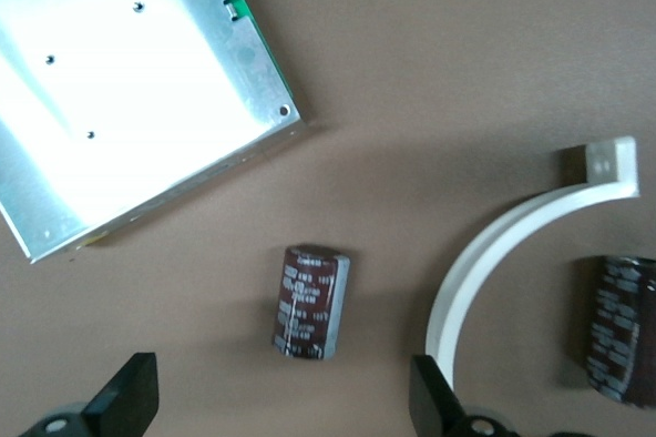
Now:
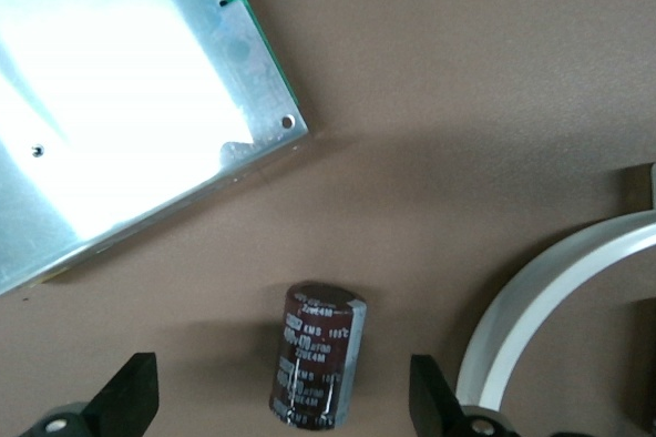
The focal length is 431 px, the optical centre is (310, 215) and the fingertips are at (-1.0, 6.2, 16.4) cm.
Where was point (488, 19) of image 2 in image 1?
[450, 27]
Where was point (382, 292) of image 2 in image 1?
[364, 252]
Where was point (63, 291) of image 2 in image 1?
[102, 253]
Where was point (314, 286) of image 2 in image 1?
[308, 246]
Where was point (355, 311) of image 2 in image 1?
[339, 262]
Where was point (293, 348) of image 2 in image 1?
[290, 292]
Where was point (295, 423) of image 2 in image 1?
[292, 353]
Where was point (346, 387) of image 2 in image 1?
[333, 325]
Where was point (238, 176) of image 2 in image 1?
[246, 157]
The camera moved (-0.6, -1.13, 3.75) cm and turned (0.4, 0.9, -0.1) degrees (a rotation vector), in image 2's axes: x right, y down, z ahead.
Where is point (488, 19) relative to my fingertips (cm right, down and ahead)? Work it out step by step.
In image 1: (450, 27)
Lens distortion: small
With the camera's turn undone = (450, 27) rotated by (-0.4, -0.9, 0.1) degrees = (442, 32)
Shift in x = 442 − 488 = -46 px
Pixels from centre = 442 − 310 = 132 px
Depth = (focal length × move right − pixels from centre × move ahead) / shift = (431 × (-0.6) − 132 × 3.75) / (-46) = (-258.6 − 495) / (-46) = -753.6 / (-46) = 16.4 cm
Right of the camera = (x − centre x) × depth / focal length = (488 − 310) × 16.4 / 431 = 6.8 cm
Down from the camera = (y − centre y) × depth / focal length = (19 − 215) × 16.4 / 431 = -7.5 cm
Offset = (right, down, depth) − fingertips = (6.8, -7.5, 16.4) − (-1.0, 6.2, 16.4) = (7.8, -13.7, 0.0) cm
Would closing now pinch that exact spot? no
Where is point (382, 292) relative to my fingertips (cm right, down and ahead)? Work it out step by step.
In image 1: (364, 252)
Lens distortion: small
With the camera's turn undone = (364, 252) rotated by (-0.4, -0.9, 0.1) degrees = (357, 255)
Shift in y = 255 − 292 = -37 px
Pixels from centre = 255 − 215 = 40 px
Depth = (focal length × move down − pixels from centre × move ahead) / shift = (431 × (-1.13) − 40 × 3.75) / (-37) = (-487.03 − 150) / (-37) = -637.03 / (-37) = 17.2 cm
Right of the camera = (x − centre x) × depth / focal length = (382 − 310) × 17.2 / 431 = 2.9 cm
Down from the camera = (y − centre y) × depth / focal length = (292 − 215) × 17.2 / 431 = 3.1 cm
Offset = (right, down, depth) − fingertips = (2.9, 3.1, 17.2) − (-1.0, 6.2, 16.4) = (3.9, -3.1, 0.8) cm
Would closing now pinch that exact spot? no
